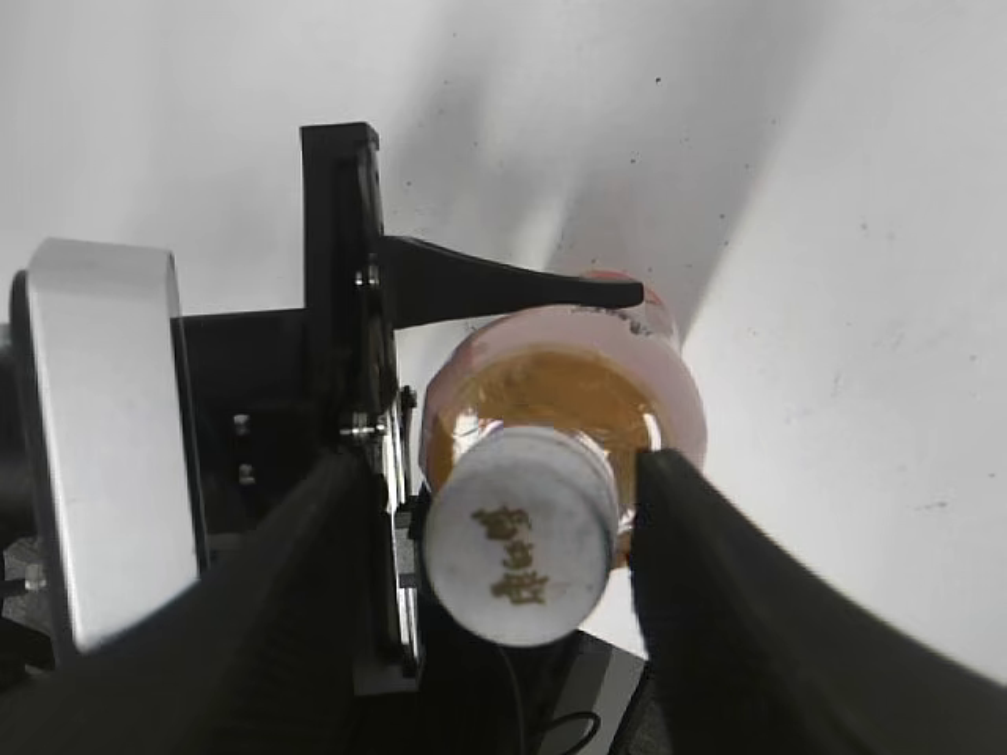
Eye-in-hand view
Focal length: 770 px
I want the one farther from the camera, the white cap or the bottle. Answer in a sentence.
The bottle is farther.
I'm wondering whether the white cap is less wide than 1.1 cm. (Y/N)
N
